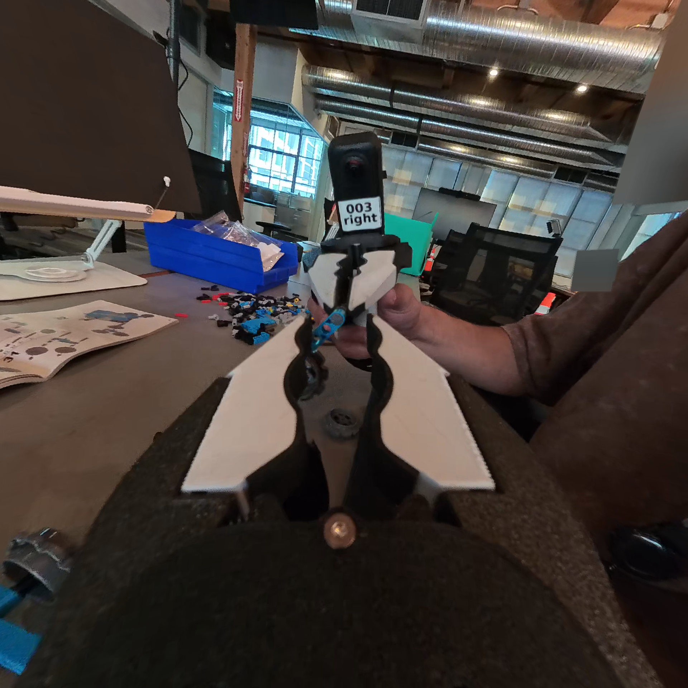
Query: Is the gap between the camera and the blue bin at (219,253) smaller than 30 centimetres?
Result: no
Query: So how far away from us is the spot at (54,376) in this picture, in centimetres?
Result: 27.7 centimetres
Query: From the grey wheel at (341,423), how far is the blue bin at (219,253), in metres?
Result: 0.488 metres
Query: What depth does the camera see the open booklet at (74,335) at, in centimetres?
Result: 32.4 centimetres
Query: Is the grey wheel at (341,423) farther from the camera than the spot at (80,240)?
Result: no
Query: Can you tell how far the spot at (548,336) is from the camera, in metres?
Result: 0.351 metres
